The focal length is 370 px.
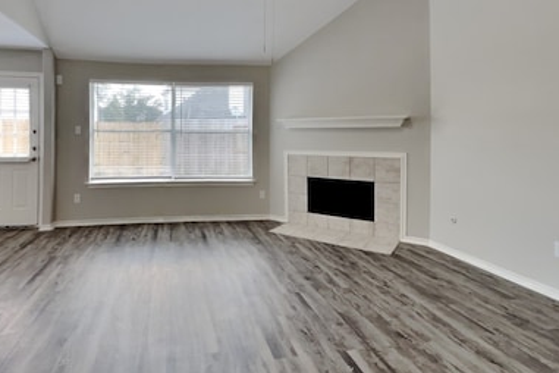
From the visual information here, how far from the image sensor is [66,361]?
200 centimetres

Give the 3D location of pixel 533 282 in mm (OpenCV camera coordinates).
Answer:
(1977, 723, 3428)

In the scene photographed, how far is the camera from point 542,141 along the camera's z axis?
3.25 metres

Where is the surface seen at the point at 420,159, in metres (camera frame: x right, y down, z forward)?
(1.51, -0.34, 4.35)

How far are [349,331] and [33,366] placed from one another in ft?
6.08

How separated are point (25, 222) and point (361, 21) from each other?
4945 millimetres

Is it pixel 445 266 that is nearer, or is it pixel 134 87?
pixel 445 266

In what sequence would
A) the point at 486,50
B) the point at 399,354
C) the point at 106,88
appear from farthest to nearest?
the point at 106,88, the point at 486,50, the point at 399,354

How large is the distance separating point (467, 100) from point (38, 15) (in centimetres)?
457

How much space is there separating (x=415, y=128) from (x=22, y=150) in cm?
484

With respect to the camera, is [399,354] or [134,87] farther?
[134,87]

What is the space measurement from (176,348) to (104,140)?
11.7ft

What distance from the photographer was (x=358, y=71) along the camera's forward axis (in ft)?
14.8

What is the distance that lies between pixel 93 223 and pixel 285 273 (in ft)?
9.62

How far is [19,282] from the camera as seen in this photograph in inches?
116

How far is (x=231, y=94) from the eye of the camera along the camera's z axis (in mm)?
5277

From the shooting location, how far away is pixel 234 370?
2.06 metres

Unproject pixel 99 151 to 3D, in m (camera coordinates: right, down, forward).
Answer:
(-2.56, -0.49, 4.81)

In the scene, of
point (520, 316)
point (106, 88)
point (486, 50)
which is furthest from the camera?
point (106, 88)

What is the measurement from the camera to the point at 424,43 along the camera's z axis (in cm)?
414

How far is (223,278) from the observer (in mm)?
3291

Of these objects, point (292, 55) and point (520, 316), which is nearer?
point (520, 316)

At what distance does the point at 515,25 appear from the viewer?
3286mm
